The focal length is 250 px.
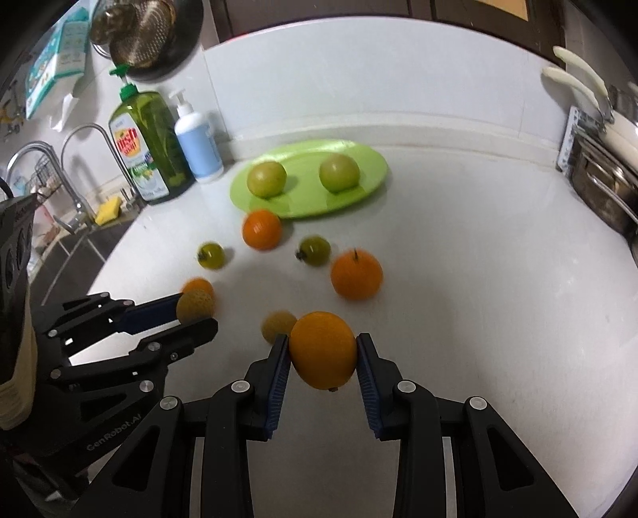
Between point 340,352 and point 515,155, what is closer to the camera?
point 340,352

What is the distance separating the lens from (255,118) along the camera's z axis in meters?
0.379

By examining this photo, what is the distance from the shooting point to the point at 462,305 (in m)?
0.181

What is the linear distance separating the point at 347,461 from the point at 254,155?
0.486 m

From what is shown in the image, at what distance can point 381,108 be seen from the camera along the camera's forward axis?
1.141ft

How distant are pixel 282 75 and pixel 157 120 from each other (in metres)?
0.223

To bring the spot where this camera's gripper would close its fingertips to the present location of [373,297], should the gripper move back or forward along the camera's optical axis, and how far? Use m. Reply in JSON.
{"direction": "forward", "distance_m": 0.070}

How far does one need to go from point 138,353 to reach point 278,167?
26.0cm

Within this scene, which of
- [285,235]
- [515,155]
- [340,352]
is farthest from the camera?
[515,155]

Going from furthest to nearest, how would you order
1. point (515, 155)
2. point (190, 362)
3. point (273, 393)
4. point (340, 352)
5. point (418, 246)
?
point (515, 155) > point (418, 246) > point (190, 362) > point (340, 352) > point (273, 393)

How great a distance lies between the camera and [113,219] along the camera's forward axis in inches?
17.90

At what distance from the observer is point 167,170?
1.121 feet

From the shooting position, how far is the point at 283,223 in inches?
10.88

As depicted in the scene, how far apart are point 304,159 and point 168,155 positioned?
0.240 metres

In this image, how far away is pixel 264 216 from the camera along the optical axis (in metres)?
0.233

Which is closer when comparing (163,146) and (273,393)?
(273,393)

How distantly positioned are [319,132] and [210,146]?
7.63 inches

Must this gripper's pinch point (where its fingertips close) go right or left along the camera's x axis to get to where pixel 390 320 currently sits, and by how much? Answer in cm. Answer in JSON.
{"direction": "right", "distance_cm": 5.2}

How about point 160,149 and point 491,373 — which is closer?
point 491,373

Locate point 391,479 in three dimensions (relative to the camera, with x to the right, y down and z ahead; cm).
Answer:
(4.3, 12.9, 10.9)

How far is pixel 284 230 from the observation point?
269 millimetres

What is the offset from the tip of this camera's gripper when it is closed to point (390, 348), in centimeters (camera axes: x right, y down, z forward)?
(4.8, 1.8, 4.0)

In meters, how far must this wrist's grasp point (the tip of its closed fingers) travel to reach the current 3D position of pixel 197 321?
0.075

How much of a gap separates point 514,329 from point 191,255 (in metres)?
0.346

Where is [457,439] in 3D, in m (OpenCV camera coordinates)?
(0.045, 0.055, 0.059)

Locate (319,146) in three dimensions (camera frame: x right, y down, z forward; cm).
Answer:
(-0.4, -21.6, 37.6)

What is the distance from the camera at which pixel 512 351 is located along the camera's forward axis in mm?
146
